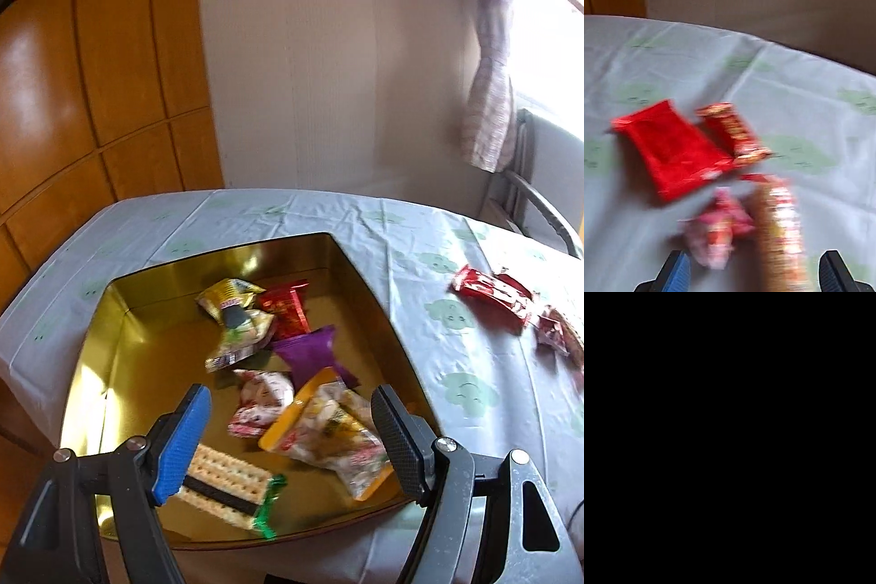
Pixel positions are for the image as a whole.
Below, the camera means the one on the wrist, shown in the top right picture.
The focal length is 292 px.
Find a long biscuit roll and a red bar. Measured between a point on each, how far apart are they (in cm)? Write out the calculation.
Long biscuit roll: at (779, 250), depth ≈ 18.7 cm
Red bar: at (734, 134), depth ≈ 25.2 cm
Offset in the image plane ≈ 9.2 cm
Depth offset = 25.2 − 18.7 = 6.5 cm
Total distance = √(offset in the image plane² + depth offset²) = √(9.2² + 6.5²) = 11.3 cm
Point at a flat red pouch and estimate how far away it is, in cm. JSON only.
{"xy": [673, 148], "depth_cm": 23.7}
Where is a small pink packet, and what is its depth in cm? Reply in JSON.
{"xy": [715, 231], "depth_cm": 18.7}
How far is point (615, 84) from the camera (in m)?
0.32
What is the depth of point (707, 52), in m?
0.37
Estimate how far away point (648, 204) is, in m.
0.23
